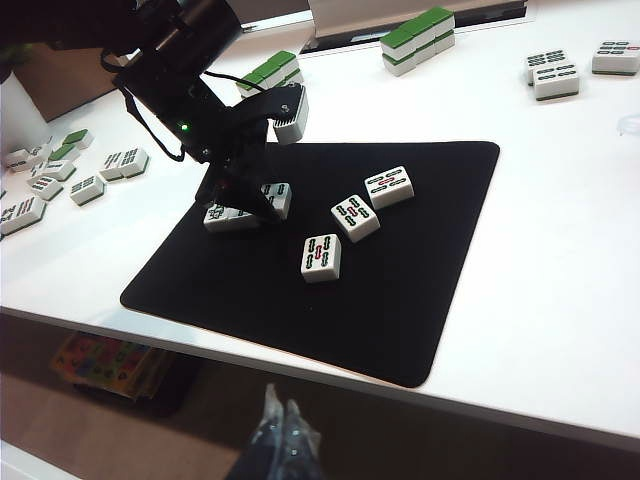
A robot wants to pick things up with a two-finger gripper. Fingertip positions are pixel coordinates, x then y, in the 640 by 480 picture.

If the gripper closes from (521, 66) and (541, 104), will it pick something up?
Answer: Yes

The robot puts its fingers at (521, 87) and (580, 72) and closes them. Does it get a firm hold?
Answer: Yes

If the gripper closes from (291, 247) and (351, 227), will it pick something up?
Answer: No

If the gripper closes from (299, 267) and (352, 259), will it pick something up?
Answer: Yes

